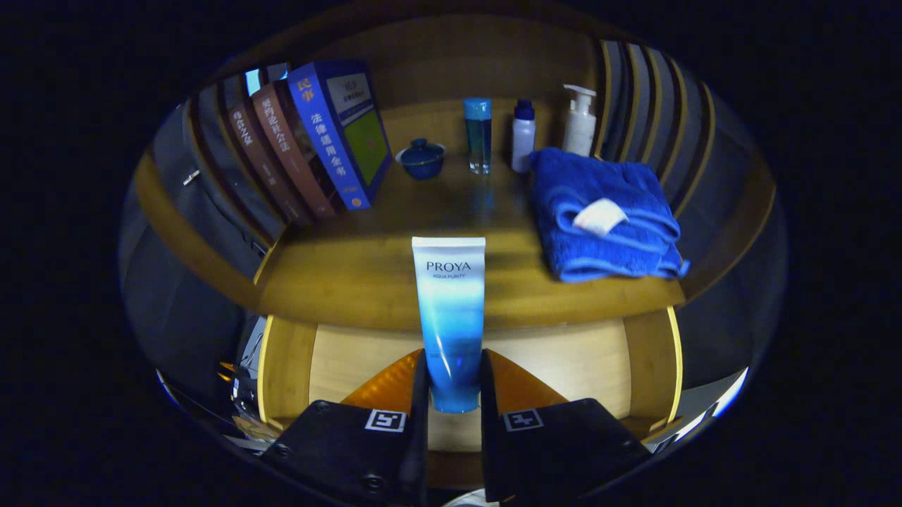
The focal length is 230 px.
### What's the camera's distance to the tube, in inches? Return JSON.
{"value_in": 4.4}

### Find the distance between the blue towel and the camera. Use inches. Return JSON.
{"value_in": 6.6}

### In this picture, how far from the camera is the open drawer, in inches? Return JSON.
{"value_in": 10.4}

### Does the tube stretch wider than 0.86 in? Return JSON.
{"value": true}

